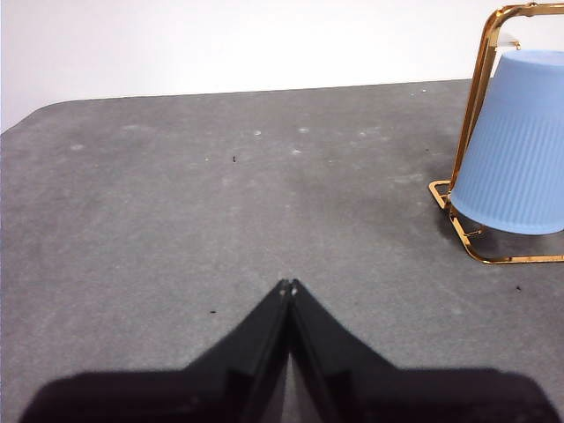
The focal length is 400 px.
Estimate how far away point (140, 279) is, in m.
0.310
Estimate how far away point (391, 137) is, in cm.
52.2
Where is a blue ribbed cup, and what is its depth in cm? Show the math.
Position in the image: (508, 189)
Edge pixels: (507, 52), (507, 231)
Apparent span = 231 - 52 = 179 px
Physical span ≈ 11.7 cm
Distance = focal length · physical span / apparent span = 400 · 11.7 / 179 = 26.1 cm
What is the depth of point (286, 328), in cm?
11.5
